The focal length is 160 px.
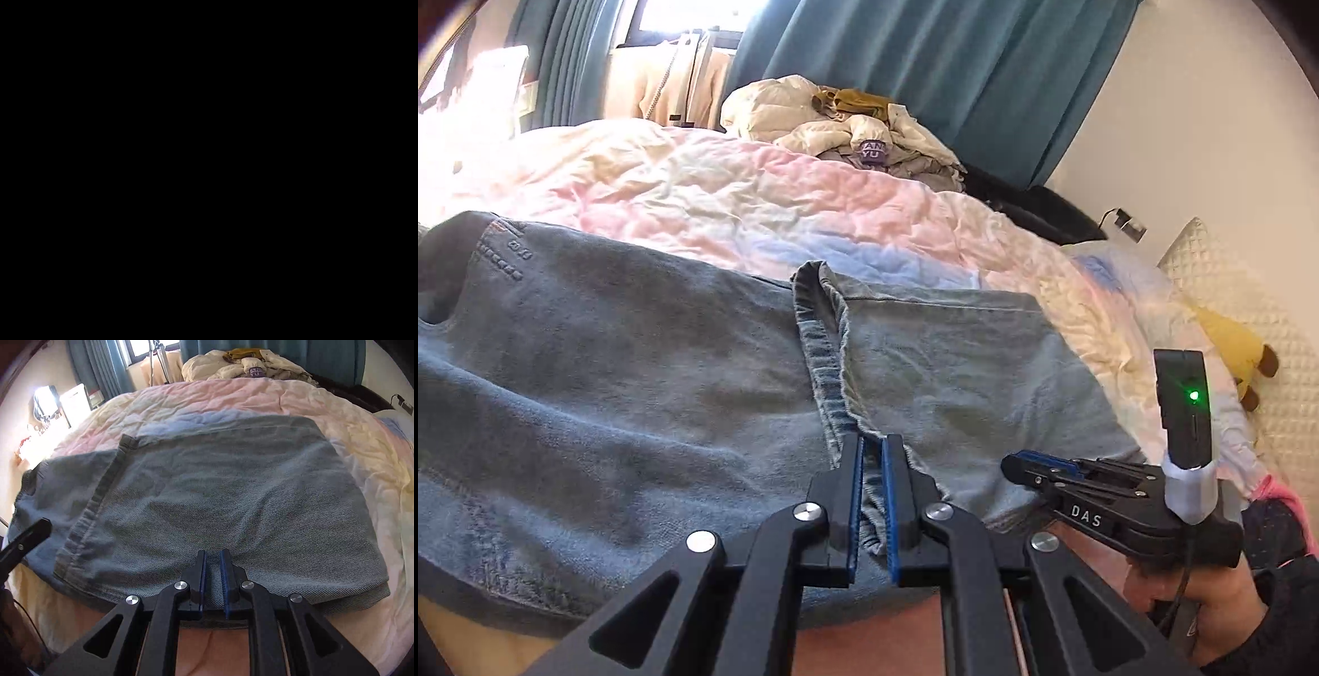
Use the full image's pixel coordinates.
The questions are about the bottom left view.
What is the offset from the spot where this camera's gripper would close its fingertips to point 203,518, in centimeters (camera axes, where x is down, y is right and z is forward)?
(-3.2, -0.6, 0.3)

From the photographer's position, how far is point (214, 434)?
0.570ft

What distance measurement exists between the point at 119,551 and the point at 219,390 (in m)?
0.46

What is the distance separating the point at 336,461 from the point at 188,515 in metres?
0.17

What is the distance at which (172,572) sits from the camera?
0.369 ft

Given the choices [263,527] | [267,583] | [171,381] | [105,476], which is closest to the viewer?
[267,583]

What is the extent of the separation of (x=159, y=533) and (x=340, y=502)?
0.531 ft

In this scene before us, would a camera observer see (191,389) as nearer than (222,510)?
No

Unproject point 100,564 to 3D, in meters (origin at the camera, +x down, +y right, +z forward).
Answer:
(0.046, -0.099, 0.113)

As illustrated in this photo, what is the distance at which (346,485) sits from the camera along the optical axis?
0.11 metres

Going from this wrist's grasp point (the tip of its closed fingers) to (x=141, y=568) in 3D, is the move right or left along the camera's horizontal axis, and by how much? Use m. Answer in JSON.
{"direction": "left", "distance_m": 0.056}

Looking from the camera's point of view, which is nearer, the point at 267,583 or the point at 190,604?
the point at 190,604

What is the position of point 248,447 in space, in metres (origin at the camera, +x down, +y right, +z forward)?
(-0.071, 0.041, 0.158)

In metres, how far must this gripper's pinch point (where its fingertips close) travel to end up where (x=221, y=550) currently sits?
0.02

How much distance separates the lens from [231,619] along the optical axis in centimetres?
6.5

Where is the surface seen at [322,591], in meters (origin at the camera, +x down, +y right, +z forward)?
(0.052, 0.075, 0.077)

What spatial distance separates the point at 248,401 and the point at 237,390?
10.4 cm

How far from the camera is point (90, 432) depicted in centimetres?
33.9

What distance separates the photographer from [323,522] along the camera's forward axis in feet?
0.33

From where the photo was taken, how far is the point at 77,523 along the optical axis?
0.13 metres

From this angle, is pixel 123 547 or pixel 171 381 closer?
pixel 123 547

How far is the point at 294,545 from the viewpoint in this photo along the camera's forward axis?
103 mm

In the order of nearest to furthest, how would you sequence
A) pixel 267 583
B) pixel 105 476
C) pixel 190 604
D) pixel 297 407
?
pixel 190 604 < pixel 267 583 < pixel 105 476 < pixel 297 407

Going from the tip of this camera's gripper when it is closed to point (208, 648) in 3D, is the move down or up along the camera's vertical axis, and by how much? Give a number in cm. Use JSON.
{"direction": "down", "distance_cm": 8.0}

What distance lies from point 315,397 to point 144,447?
1.626 ft

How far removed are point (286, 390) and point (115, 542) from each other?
522 mm

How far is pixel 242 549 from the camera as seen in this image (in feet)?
0.38
